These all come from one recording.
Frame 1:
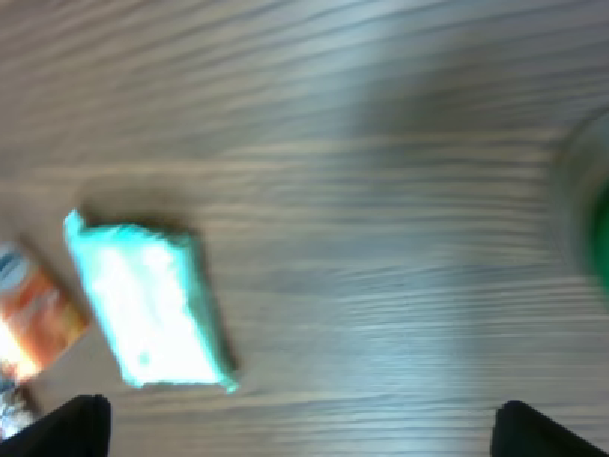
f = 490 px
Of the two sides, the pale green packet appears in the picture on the left.
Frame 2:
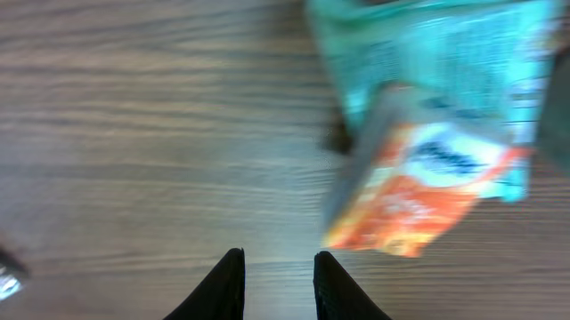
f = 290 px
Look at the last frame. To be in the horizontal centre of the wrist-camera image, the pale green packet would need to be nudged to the left.
